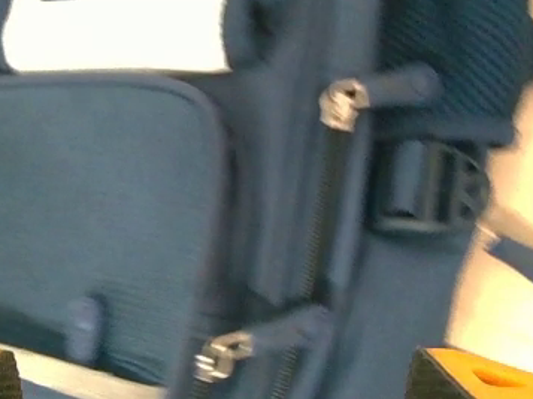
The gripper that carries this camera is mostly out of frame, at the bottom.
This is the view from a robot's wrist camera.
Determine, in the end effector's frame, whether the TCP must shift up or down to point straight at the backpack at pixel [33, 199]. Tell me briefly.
Move the gripper down.
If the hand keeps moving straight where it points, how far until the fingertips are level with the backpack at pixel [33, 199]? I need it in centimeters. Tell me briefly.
Looks like 12.2 centimetres.
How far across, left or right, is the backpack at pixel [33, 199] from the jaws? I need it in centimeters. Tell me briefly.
6.9 centimetres left, roughly.
